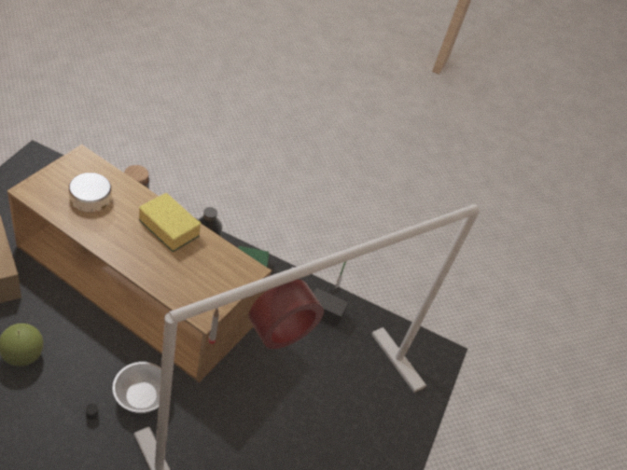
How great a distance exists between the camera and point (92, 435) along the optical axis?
4.367 feet

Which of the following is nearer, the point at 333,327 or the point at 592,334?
the point at 333,327

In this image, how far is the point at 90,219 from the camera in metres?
1.45

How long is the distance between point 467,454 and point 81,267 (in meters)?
1.35

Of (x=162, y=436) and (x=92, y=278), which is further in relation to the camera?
(x=92, y=278)

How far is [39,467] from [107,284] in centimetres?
41.5

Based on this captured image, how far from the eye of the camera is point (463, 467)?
223.2 centimetres

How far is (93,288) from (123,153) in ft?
4.65

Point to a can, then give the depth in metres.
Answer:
(90, 192), 1.451 metres

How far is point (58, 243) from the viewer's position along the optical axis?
159.9 cm

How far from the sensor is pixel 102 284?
154.9 centimetres

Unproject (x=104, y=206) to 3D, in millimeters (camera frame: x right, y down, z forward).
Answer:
(-426, -58, 1466)

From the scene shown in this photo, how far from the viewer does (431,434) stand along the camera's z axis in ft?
4.83

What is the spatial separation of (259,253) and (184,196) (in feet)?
3.87

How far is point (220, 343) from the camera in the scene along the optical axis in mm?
1429

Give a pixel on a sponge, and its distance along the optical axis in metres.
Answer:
(169, 222), 1.432 metres

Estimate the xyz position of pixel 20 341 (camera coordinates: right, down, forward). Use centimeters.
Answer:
(-54.9, 20.1, 134.9)

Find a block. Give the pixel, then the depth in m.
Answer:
(330, 307), 1.585 m

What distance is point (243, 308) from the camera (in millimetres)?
1429

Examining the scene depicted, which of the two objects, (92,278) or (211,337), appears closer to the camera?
(211,337)
